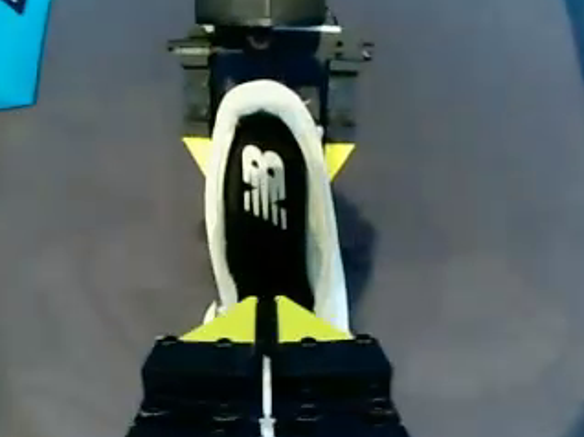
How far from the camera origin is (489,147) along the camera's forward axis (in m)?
0.32

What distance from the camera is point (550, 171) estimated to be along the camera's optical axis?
317 mm

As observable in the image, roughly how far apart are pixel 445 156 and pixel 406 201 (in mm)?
52

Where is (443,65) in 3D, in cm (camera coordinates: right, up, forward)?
(14.0, 13.3, 31.4)

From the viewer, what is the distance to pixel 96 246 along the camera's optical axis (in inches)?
12.13

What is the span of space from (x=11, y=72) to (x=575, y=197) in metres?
0.55

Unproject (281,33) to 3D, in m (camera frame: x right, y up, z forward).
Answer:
(-0.005, 0.109, 0.213)

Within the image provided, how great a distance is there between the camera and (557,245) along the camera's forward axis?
1.045 ft

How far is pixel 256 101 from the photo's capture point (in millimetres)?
197

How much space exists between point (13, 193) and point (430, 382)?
0.42 metres

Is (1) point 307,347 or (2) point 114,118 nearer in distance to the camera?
(1) point 307,347

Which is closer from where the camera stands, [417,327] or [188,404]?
[188,404]

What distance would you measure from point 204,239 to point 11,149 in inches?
8.51

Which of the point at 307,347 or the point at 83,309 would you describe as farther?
the point at 83,309

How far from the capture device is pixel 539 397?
1.051ft

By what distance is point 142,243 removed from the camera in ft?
1.01

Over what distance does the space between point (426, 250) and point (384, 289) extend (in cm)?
4.8

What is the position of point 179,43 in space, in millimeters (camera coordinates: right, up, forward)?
(-75, 115, 232)

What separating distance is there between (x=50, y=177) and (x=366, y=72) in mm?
300

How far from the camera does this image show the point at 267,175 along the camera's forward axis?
10.79 inches

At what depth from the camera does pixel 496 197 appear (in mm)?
316
